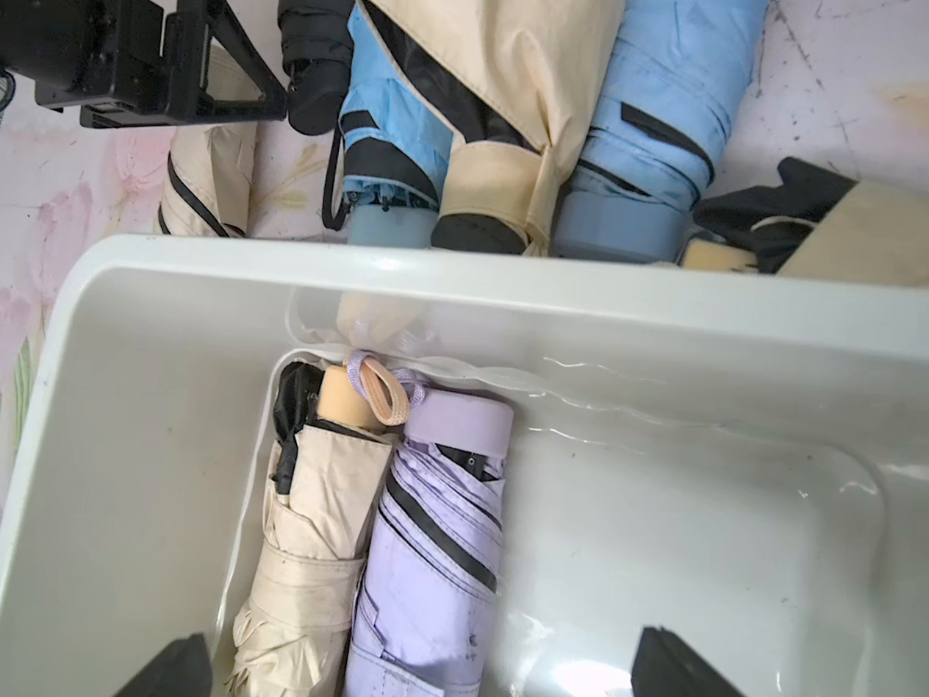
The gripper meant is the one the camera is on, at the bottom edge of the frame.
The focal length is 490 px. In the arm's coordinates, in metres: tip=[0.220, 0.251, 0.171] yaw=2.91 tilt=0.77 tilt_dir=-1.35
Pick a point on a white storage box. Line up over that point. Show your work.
White storage box: pixel (816, 474)
Where the gripper would land: (547, 565)
Gap right in the image ≈ 0.108 m
Gap up in the image ≈ 0.038 m
Image right, in the arm's axes = (cos(yaw), sin(yaw)) = (cos(2.91), sin(2.91)) = (-0.973, 0.230)
Image up, in the arm's axes = (-sin(yaw), cos(yaw)) = (-0.230, -0.973)
Move = gap right * image right + gap up * image up = 0.108 * (-0.973, 0.230) + 0.038 * (-0.230, -0.973) = (-0.114, -0.012) m
New position = tip + move = (0.220, 0.251) + (-0.114, -0.012) = (0.106, 0.239) m
Distance to move = sqrt((-0.114)^2 + (-0.012)^2) = 0.115 m
Already lined up (within 0.02 m)? 0.115 >= 0.02, so no
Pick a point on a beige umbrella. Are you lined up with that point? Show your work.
Beige umbrella: pixel (331, 453)
Where the gripper would land: (547, 565)
Gap right in the image ≈ -0.084 m
Gap up in the image ≈ 0.047 m
Image right, in the arm's axes = (cos(yaw), sin(yaw)) = (cos(2.91), sin(2.91)) = (-0.973, 0.230)
Image up, in the arm's axes = (-sin(yaw), cos(yaw)) = (-0.230, -0.973)
Move = gap right * image right + gap up * image up = -0.084 * (-0.973, 0.230) + 0.047 * (-0.230, -0.973) = (0.071, -0.065) m
New position = tip + move = (0.220, 0.251) + (0.071, -0.065) = (0.291, 0.186) m
Distance to move = sqrt(0.071^2 + (-0.065)^2) = 0.096 m
Lined up (within 0.02 m)? 0.096 >= 0.02, so no
